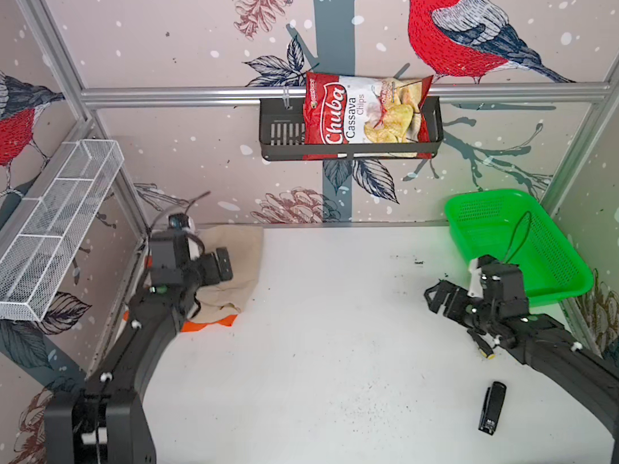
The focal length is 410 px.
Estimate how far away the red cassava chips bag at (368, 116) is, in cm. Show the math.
Edges: (368, 76), (368, 157)
Real size ~ 16.4 cm
Apparent size = 157 - 76 = 81 px
Depth = focal length * real size / apparent size = 410 * 16.4 / 81 = 83.0 cm
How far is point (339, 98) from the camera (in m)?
0.87
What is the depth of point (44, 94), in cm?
85.7
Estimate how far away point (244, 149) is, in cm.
109.0
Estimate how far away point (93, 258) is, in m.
1.02
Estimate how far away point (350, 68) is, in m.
0.94
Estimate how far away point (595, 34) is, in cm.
86.7
